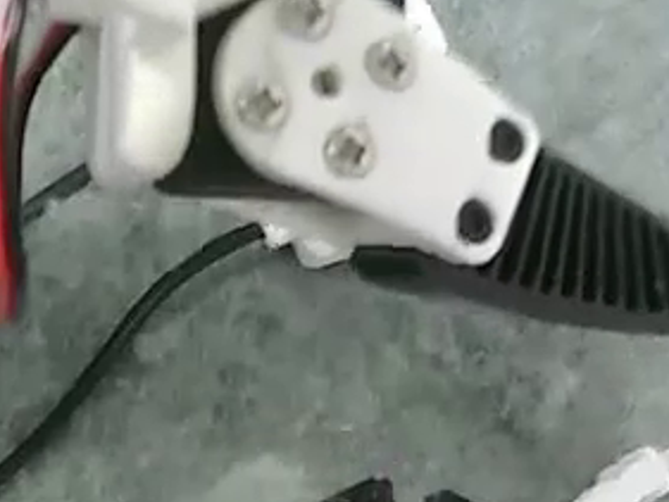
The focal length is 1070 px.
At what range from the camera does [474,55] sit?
32.5 centimetres

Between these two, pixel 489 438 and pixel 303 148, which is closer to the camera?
pixel 303 148

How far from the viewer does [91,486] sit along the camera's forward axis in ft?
0.889

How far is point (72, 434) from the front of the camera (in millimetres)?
274

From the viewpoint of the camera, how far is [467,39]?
325mm

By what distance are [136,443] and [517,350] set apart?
0.348 ft

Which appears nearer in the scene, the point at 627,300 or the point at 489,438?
the point at 627,300

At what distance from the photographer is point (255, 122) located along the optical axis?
145 millimetres

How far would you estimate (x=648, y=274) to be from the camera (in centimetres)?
16.8

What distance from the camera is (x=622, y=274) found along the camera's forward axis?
0.167 m

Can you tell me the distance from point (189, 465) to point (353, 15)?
0.523 feet

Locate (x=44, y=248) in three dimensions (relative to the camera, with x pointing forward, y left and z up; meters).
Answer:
(0.286, 0.072, 0.000)

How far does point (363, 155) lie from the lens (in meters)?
0.149

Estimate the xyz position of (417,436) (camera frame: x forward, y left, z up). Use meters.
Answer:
(0.289, -0.022, -0.050)

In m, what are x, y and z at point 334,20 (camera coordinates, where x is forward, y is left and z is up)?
(0.146, 0.000, 0.030)

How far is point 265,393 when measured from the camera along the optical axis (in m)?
0.285

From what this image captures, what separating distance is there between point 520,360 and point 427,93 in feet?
0.533

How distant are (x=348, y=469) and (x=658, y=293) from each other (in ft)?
0.444
